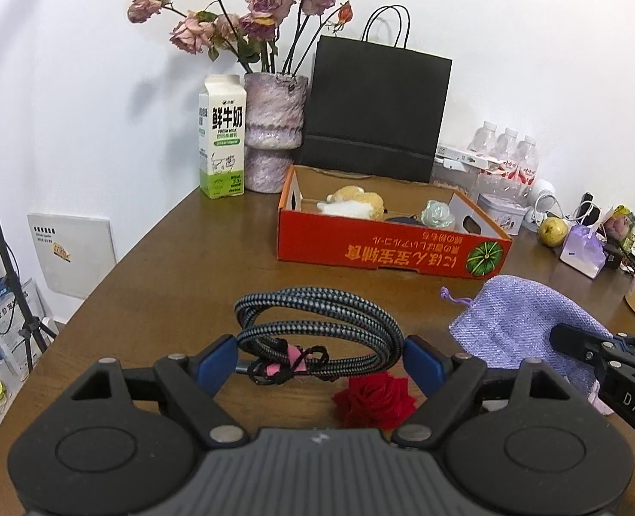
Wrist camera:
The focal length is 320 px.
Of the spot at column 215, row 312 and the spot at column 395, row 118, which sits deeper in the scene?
The spot at column 395, row 118.
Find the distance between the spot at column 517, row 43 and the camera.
51.9 cm.
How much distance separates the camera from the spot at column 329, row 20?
39.6 cm.
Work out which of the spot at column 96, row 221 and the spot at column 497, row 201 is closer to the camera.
The spot at column 497, row 201.
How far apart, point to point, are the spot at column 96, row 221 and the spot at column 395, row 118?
85.9 cm.
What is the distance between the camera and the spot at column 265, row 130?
55.7 cm.
